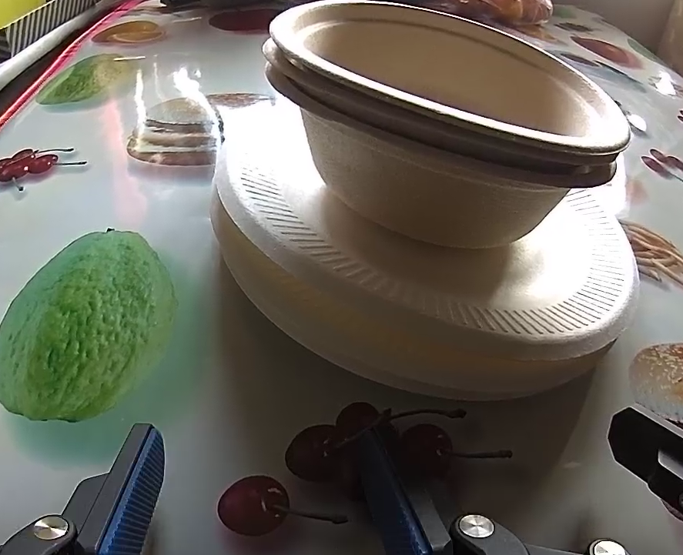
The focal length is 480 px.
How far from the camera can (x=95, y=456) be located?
0.120 metres

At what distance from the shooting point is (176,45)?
0.344 metres

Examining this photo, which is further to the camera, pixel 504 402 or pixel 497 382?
pixel 504 402

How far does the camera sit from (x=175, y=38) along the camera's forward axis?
35.7 centimetres

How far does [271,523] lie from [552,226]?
163 millimetres

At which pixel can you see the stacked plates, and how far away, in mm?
[423, 291], 135 mm

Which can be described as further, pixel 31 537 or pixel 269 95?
pixel 269 95

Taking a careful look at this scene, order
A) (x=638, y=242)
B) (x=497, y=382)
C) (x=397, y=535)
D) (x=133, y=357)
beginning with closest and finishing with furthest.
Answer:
(x=397, y=535), (x=497, y=382), (x=133, y=357), (x=638, y=242)

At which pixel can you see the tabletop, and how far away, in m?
(183, 399), 0.137 m

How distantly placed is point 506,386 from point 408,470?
0.150ft

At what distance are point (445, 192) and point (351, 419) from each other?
71 mm

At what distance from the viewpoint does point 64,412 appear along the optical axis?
12.8 centimetres

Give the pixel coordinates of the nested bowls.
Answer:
(446,105)

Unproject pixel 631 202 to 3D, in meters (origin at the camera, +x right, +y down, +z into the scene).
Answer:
(0.174, -0.047, 0.242)

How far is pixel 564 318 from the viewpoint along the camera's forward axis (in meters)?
0.138

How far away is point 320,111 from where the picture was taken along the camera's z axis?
12.1 centimetres

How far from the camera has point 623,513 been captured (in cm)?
12.1

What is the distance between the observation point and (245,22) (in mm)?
390

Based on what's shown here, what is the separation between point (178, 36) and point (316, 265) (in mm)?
338

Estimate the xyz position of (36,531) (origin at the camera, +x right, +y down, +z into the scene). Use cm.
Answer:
(-5.3, 4.5, 6.3)
